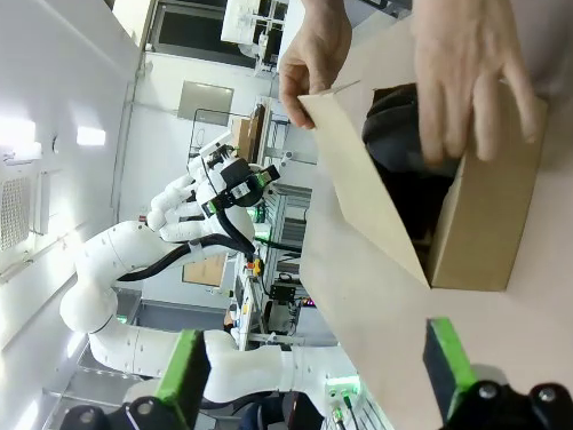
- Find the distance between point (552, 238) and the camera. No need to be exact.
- Point (552, 238) lies at roughly 0.3 meters from the camera.
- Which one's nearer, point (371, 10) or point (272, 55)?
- Of point (371, 10) and point (272, 55), nearest the camera position is point (371, 10).
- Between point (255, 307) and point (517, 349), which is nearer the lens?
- Out of point (517, 349) and point (255, 307), closest to the camera is point (517, 349).
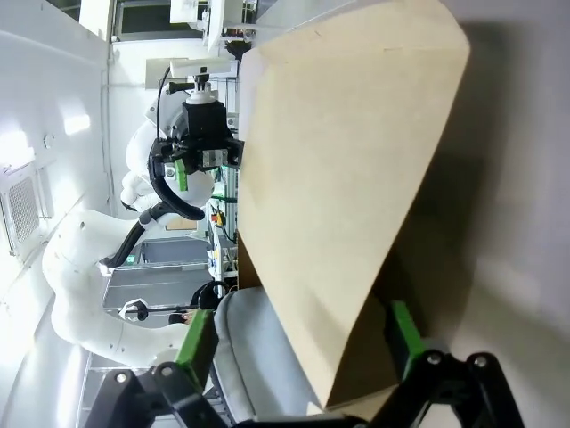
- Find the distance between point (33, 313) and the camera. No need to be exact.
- Point (33, 313) lies at roughly 2.1 meters from the camera.
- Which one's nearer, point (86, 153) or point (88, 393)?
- Of point (86, 153) and point (88, 393), nearest the camera position is point (88, 393).
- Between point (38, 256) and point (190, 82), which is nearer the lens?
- Out of point (190, 82) and point (38, 256), closest to the camera is point (190, 82).
